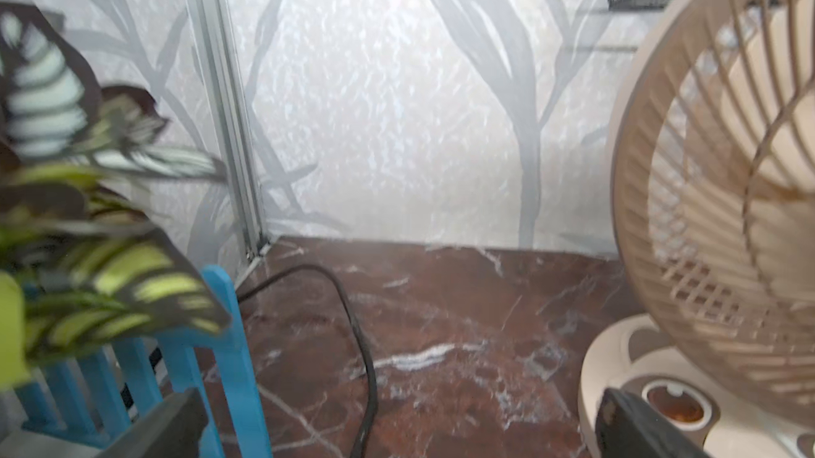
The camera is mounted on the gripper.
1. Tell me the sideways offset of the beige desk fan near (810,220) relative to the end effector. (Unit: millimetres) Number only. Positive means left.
-178
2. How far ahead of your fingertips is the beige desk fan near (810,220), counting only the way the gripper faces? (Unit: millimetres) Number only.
90
